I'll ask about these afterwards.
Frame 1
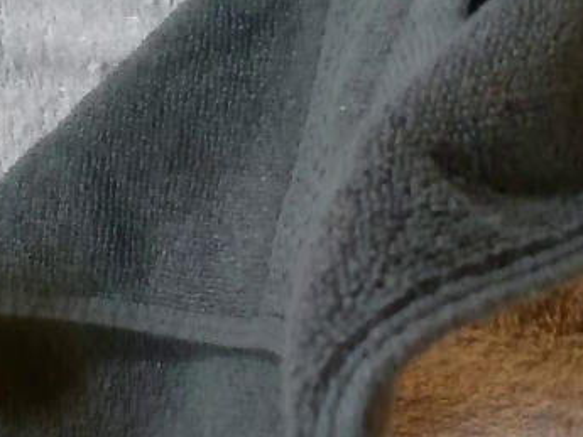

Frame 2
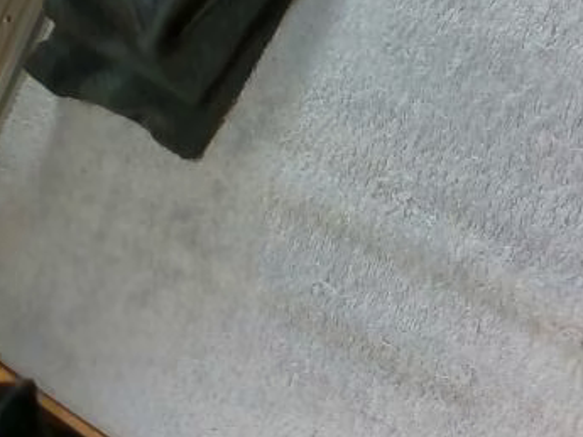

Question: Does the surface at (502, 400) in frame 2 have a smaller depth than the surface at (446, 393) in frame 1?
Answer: no

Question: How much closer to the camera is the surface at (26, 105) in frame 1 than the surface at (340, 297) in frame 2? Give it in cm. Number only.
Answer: 18.3

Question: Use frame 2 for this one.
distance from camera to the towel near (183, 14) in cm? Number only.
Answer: 54.4

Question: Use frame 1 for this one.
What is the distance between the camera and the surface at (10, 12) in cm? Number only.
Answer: 32.0

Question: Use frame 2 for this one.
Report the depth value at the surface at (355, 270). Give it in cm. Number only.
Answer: 50.2

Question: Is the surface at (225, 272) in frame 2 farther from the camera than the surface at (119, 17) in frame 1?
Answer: yes

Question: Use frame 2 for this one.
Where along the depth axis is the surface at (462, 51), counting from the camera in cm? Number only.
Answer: 49.8

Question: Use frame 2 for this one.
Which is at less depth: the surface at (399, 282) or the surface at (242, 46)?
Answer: surface at (399, 282)

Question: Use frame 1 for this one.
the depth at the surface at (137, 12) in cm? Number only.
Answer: 30.6

